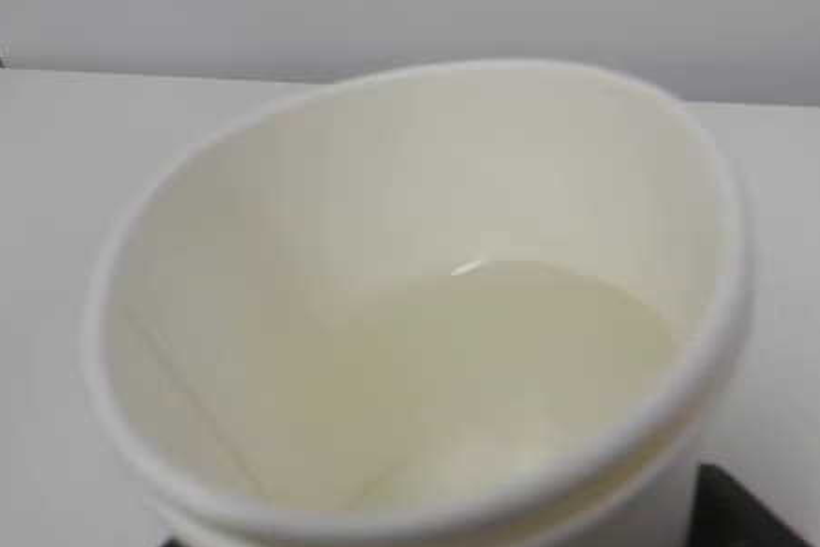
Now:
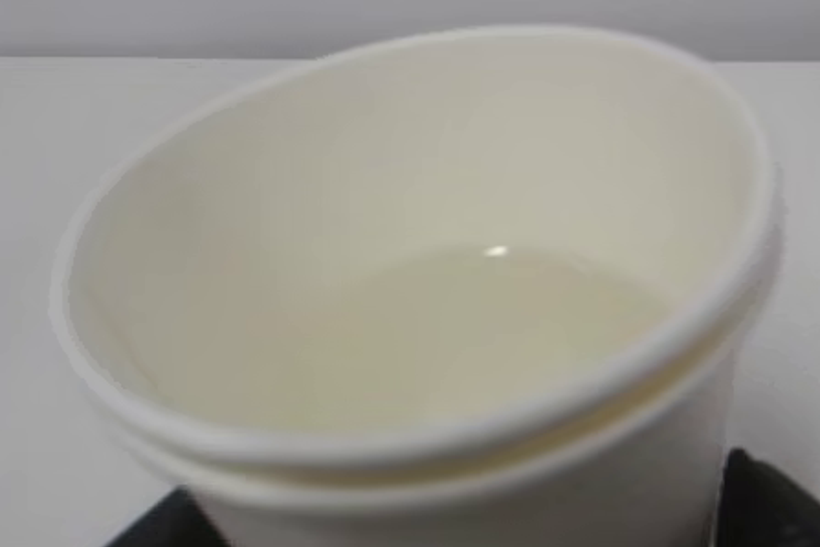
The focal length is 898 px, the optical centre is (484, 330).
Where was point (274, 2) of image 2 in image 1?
[297, 25]
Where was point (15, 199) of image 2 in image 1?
[48, 224]
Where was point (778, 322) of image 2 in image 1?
[785, 386]
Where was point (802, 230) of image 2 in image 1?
[810, 289]
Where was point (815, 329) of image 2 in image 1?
[819, 395]
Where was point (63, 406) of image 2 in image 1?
[103, 447]
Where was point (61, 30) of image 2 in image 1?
[87, 43]
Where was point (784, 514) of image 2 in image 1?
on the gripper
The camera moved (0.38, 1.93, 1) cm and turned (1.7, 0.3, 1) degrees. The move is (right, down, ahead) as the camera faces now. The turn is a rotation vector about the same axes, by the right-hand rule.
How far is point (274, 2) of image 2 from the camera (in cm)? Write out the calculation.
Same point in image 1: (297, 25)
Lens distortion: small
With the camera's turn undone = (297, 25) rotated by (-1.7, -0.3, -1) degrees = (289, 57)
Disparity in y = 57 - 2 = 55 px
Pixels from centre = 57 - 330 = -273 px
Depth = (focal length × move down - pixels from centre × move ahead) / disparity = (898 × 1.93 - (-273) × 1) / 55 = (1733.14 - (-273)) / 55 = 2006.14 / 55 = 36.5 cm
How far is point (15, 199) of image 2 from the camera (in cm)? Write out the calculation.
Same point in image 1: (48, 224)
Lens distortion: small
With the camera's turn undone = (48, 224) rotated by (-1.7, -0.3, -1) degrees = (42, 258)
Disparity in y = 258 - 199 = 59 px
Pixels from centre = 258 - 330 = -72 px
Depth = (focal length × move down - pixels from centre × move ahead) / disparity = (898 × 1.93 - (-72) × 1) / 59 = (1733.14 - (-72)) / 59 = 1805.14 / 59 = 30.6 cm
